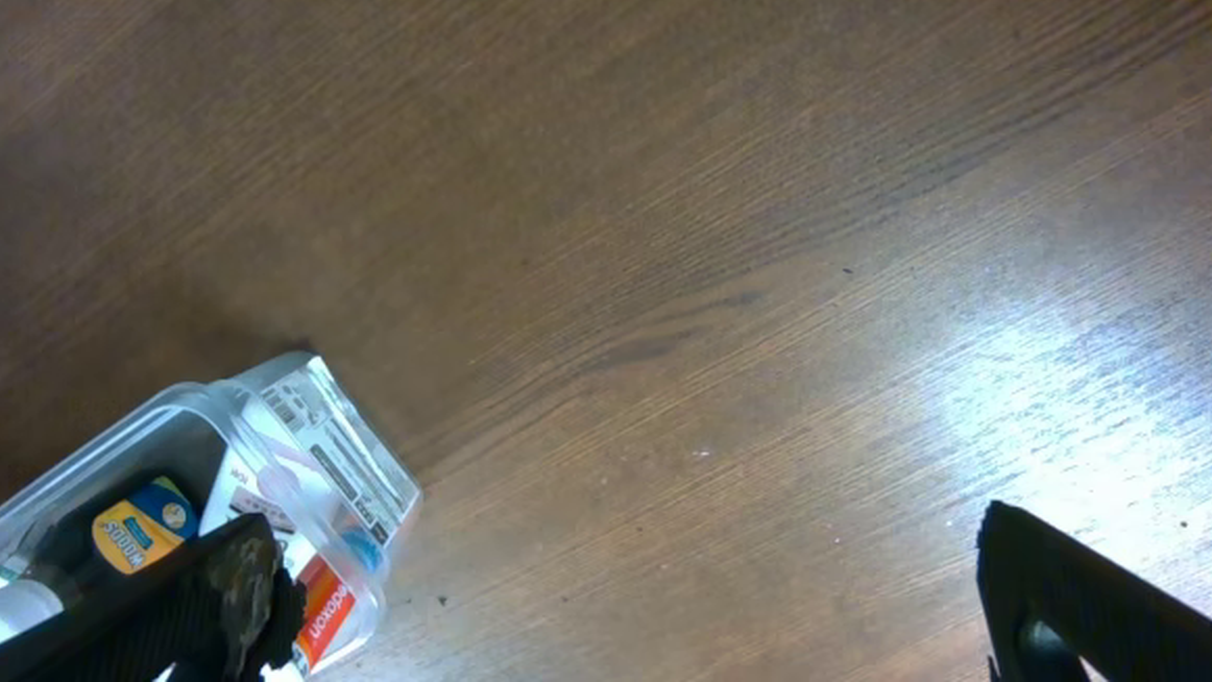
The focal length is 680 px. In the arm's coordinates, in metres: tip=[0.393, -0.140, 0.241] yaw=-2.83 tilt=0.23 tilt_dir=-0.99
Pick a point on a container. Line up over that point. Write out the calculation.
Container: pixel (278, 418)
Where the gripper would land: (636, 272)
Offset right in the image ≈ -0.155 m
Offset up in the image ≈ -0.056 m
Image right, in the arm's axes = (cos(yaw), sin(yaw)) = (cos(-2.83), sin(-2.83)) = (-0.952, -0.307)
Image up, in the arm's axes = (-sin(yaw), cos(yaw)) = (0.307, -0.952)
Move = offset right × image right + offset up × image up = -0.155 × (-0.952, -0.307) + (-0.056) × (0.307, -0.952) = (0.130, 0.101) m
Goal = tip + move = (0.393, -0.140) + (0.130, 0.101) = (0.523, -0.039) m
Length of the move = √(0.130² + 0.101²) = 0.165 m
Already lined up (within 0.02 m)? 0.165 ≥ 0.02, so no
